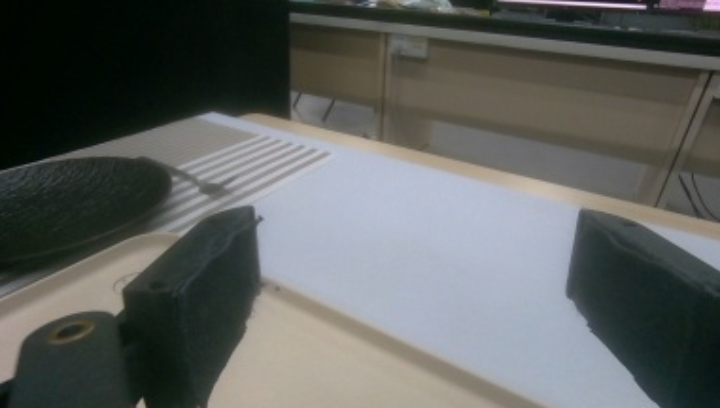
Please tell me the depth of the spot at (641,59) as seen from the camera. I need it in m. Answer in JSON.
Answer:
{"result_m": 1.23}
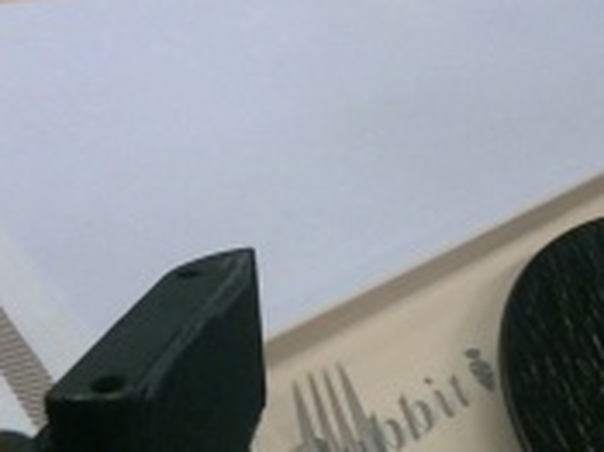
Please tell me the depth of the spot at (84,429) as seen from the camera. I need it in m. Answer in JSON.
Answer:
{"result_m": 0.07}
